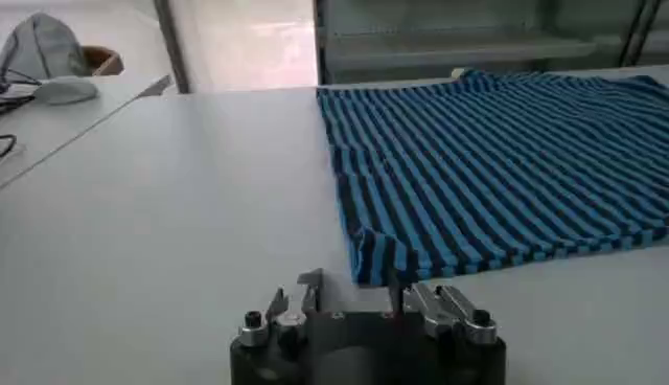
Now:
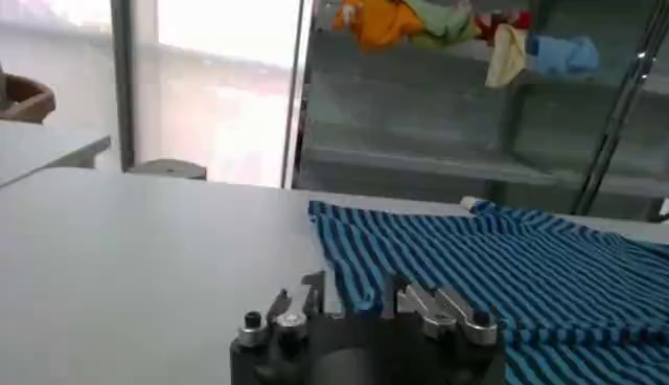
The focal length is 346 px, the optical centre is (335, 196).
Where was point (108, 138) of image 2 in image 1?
[167, 77]
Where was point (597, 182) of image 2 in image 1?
[639, 42]
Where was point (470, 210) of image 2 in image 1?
[457, 78]
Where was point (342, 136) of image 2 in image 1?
[367, 44]
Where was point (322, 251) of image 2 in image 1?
[320, 118]
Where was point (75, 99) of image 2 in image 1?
[135, 58]
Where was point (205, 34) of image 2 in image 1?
out of view
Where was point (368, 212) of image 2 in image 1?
[363, 91]
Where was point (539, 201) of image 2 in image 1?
hidden
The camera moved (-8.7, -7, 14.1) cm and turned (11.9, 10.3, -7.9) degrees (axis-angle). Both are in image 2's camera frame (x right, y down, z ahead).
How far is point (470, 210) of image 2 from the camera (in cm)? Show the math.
Same point in image 1: (457, 78)
Lens distortion: small
With the camera's turn undone = (457, 78) rotated by (-11.9, -10.3, 7.9) degrees = (396, 169)
Parallax in x = 396 - 470 = -74 px
Pixels from centre = 396 - 335 = 61 px
Depth = (focal length × move right - pixels from centre × move ahead) / parallax = (346 × (-8.7) - 61 × 14.1) / (-74) = (-3010.2 - 860.1) / (-74) = -3870.3 / (-74) = 52.3 cm
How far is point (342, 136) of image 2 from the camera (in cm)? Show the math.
Same point in image 1: (367, 44)
Lens distortion: small
With the camera's turn undone = (367, 44) rotated by (-11.9, -10.3, 7.9) degrees = (319, 125)
Parallax in x = 319 - 342 = -23 px
Pixels from centre = 319 - 335 = -16 px
Depth = (focal length × move right - pixels from centre × move ahead) / parallax = (346 × (-8.7) - (-16) × 14.1) / (-23) = (-3010.2 - (-225.6)) / (-23) = -2784.6 / (-23) = 121.1 cm
